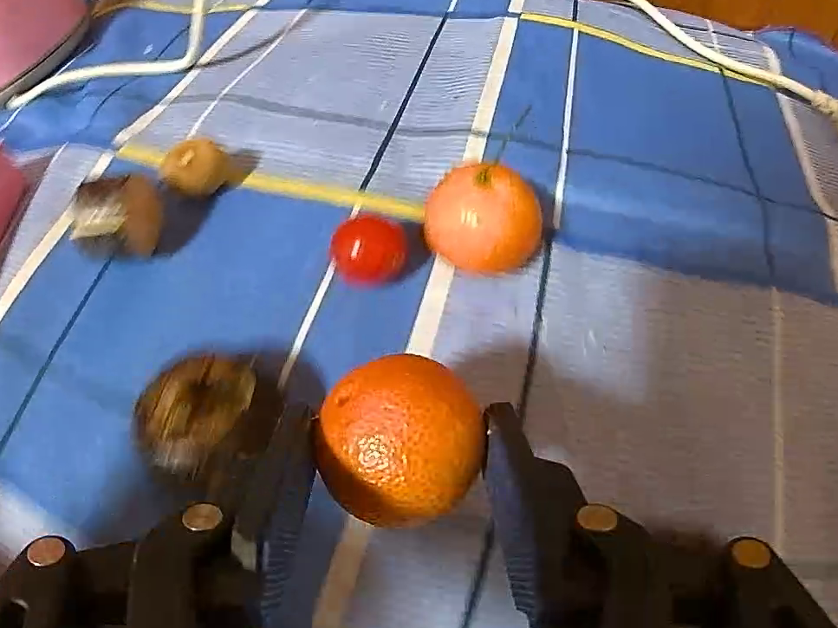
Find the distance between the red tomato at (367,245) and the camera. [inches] About 6.9 in
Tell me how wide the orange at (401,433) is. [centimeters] About 3.5 cm
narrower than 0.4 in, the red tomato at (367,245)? No
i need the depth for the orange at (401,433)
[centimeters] About 10.1 cm
